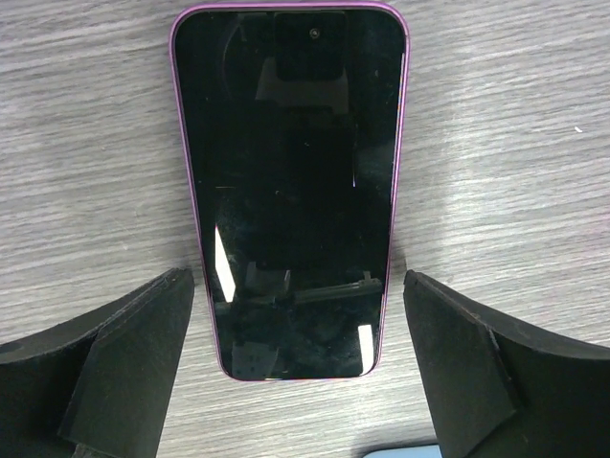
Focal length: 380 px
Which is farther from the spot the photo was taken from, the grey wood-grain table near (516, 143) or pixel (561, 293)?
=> pixel (561, 293)
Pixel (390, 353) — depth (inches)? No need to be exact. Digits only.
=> 7
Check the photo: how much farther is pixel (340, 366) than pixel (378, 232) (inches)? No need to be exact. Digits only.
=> 1
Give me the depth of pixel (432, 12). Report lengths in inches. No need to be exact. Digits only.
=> 5
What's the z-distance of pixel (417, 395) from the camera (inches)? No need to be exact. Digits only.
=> 7
